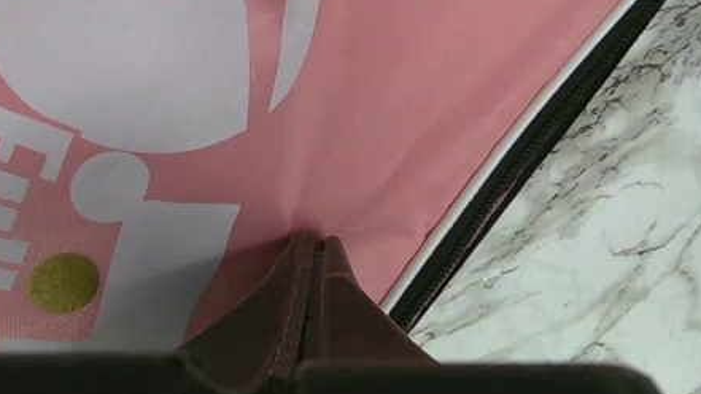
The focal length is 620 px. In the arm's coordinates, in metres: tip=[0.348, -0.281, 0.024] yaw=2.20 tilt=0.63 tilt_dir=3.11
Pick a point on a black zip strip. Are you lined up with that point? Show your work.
Black zip strip: pixel (563, 108)
Spot straight below the gripper: (308, 239)
Error right in the image ≈ 0.075 m
Error up in the image ≈ 0.025 m
Image right, in the arm's axes = (cos(yaw), sin(yaw)) = (cos(2.20), sin(2.20)) = (-0.589, 0.808)
Image up, in the arm's axes = (-sin(yaw), cos(yaw)) = (-0.808, -0.589)
Move = error right × image right + error up × image up = 0.075 × (-0.589, 0.808) + 0.025 × (-0.808, -0.589) = (-0.064, 0.046) m
New position = tip + move = (0.348, -0.281) + (-0.064, 0.046) = (0.284, -0.235) m
Length of the move = √((-0.064)² + 0.046²) = 0.079 m
Lined up (within 0.02 m)? 0.079 ≥ 0.02, so no
